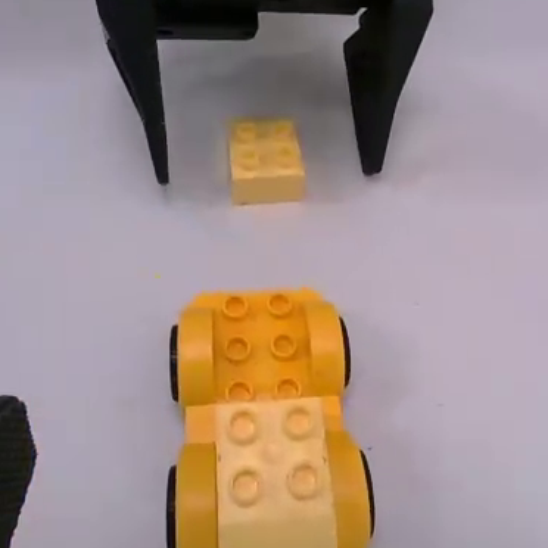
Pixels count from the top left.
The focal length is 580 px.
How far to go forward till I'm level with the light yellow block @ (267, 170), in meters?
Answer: ~0.166 m
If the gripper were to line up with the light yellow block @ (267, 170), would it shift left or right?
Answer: Left
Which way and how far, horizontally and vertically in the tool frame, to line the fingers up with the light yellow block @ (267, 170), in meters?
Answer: Left by 0.017 m, down by 0.020 m
